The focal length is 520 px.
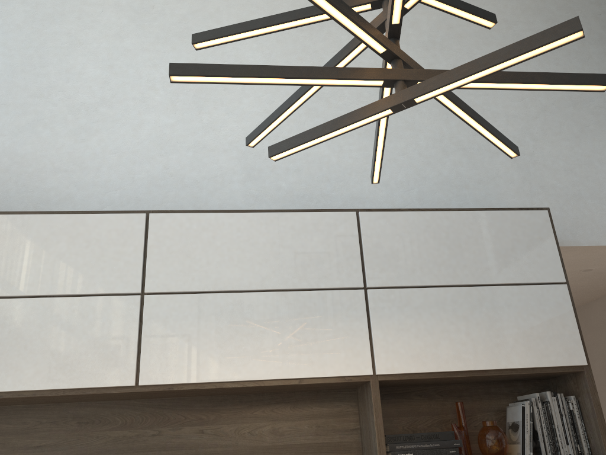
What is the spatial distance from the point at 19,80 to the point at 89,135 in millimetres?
562

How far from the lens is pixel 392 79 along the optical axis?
966 mm

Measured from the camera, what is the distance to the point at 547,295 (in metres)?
2.50

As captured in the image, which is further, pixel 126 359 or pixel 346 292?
pixel 346 292

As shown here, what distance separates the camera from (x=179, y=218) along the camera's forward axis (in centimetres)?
246

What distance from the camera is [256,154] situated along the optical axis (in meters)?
3.03

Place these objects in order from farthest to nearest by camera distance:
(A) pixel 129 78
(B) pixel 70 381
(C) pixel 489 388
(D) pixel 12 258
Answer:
(A) pixel 129 78
(C) pixel 489 388
(D) pixel 12 258
(B) pixel 70 381

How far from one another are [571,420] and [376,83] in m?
2.14

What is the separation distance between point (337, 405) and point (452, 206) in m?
1.30

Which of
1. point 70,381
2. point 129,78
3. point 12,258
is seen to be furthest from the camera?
point 129,78

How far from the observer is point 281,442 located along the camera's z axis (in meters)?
2.43

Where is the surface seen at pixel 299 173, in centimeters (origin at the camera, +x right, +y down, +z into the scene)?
(-2, -31, 301)

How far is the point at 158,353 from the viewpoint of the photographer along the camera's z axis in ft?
7.25

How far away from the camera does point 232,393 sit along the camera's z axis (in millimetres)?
2442

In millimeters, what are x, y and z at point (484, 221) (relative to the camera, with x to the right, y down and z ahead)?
(909, -28, 2622)

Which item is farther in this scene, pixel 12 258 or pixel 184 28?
pixel 184 28

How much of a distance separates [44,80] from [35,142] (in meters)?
0.42

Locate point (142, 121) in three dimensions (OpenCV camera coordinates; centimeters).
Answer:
(-93, -61, 304)

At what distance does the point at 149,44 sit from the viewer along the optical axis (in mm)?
3255

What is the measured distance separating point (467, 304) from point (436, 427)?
2.04ft

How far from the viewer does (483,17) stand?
118 centimetres

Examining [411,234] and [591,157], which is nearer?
[411,234]

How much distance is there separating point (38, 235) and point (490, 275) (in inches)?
82.7
